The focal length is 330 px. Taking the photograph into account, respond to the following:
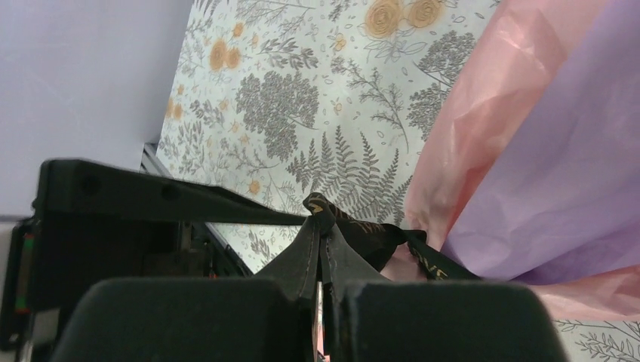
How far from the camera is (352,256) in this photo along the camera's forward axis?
9.6 centimetres

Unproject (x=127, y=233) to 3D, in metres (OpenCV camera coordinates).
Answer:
(-0.097, 0.024, 0.160)

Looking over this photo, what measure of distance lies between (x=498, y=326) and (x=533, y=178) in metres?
0.131

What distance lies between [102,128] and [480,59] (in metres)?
0.631

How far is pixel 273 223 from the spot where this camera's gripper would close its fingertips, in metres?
0.038

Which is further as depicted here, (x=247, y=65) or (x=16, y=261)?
(x=247, y=65)

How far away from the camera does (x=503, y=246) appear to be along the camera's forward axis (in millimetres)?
160

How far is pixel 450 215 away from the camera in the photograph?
0.680 feet

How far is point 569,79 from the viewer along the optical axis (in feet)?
0.385

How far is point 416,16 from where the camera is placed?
0.927 feet

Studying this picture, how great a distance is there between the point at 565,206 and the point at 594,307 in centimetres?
7.5

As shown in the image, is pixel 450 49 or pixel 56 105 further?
pixel 56 105

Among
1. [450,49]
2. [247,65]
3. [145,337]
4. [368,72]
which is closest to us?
[145,337]

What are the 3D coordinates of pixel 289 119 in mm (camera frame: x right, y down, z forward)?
(-40, -77, 385)

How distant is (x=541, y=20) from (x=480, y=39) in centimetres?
3.7

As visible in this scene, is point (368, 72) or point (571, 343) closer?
point (571, 343)

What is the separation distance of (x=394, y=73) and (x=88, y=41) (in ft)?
1.630

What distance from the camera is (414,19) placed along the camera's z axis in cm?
28.4

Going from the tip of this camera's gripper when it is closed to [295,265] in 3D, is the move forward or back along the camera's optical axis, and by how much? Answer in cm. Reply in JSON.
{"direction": "back", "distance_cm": 6.1}

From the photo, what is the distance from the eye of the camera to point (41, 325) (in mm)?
131

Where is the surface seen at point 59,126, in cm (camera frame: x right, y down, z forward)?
(-44.0, -9.8, 53.8)

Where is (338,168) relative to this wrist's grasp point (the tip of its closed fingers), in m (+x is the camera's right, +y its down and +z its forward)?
(0.017, -0.035, 0.189)

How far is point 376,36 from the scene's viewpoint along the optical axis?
0.309 metres

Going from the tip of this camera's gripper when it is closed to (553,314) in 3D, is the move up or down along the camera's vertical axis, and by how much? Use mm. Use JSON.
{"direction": "down", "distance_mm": 55}

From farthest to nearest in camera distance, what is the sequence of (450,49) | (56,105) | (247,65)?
(56,105) → (247,65) → (450,49)

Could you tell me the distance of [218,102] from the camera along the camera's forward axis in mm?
482

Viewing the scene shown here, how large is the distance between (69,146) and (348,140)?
522 mm
